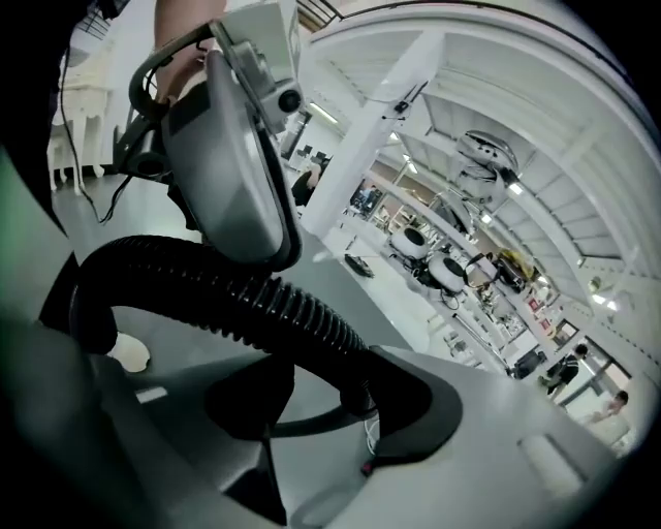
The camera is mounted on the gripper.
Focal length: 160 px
Depth estimate for the spot at 321,236, please.
[A] 568.3 cm
[B] 153.6 cm
[C] 1093.1 cm
[D] 295.5 cm
-> [B] 153.6 cm
I'd like the distance from the camera to the spot at 427,298.
[A] 43.8 cm
[B] 184.9 cm
[C] 90.0 cm
[D] 379.9 cm
-> [C] 90.0 cm
If I'm looking through this camera, how far away is the spot at 420,204?
[A] 89.8 cm
[B] 214.3 cm
[C] 138.7 cm
[D] 58.1 cm
-> [A] 89.8 cm
Estimate depth: the spot at 337,142.
[A] 561.4 cm
[B] 332.9 cm
-> [A] 561.4 cm
Range to the spot at 357,261?
[A] 164.3 cm
[B] 342.2 cm
-> [A] 164.3 cm
